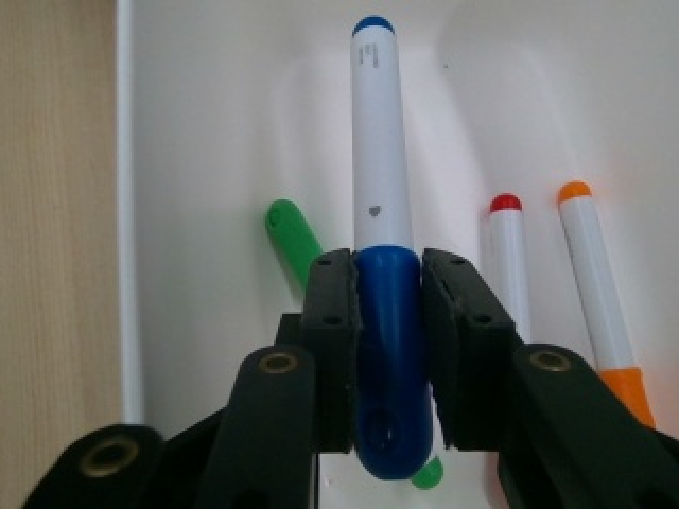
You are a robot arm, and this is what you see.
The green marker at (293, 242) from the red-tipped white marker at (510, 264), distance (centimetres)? around 9.7 centimetres
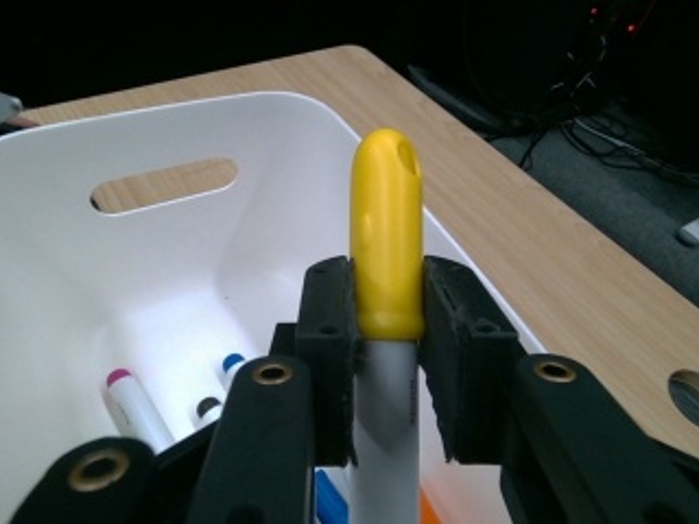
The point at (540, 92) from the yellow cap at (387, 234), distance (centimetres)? around 171.7 centimetres
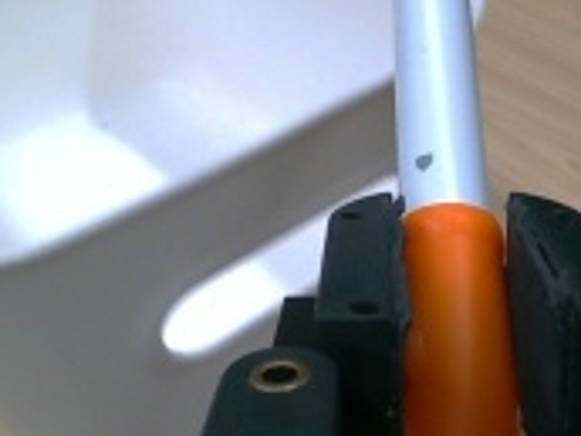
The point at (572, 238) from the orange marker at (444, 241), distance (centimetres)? around 1.9 centimetres
